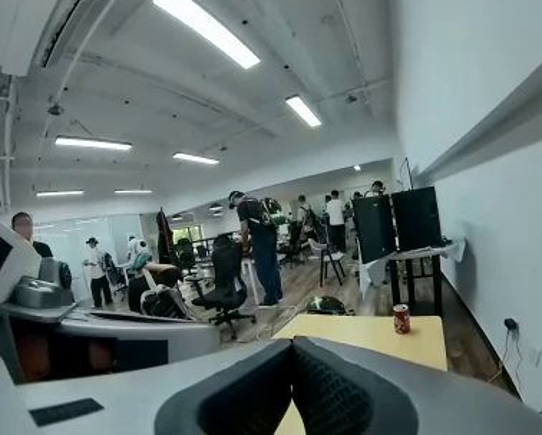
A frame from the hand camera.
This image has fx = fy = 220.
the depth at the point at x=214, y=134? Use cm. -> approximately 510.4 centimetres
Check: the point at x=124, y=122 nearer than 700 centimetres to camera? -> yes
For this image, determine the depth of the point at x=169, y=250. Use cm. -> approximately 322.7 centimetres
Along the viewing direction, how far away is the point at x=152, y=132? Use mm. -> approximately 4445 millimetres
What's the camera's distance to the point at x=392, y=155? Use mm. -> approximately 4243 millimetres
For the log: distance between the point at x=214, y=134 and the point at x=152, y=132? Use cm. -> approximately 141.7 centimetres
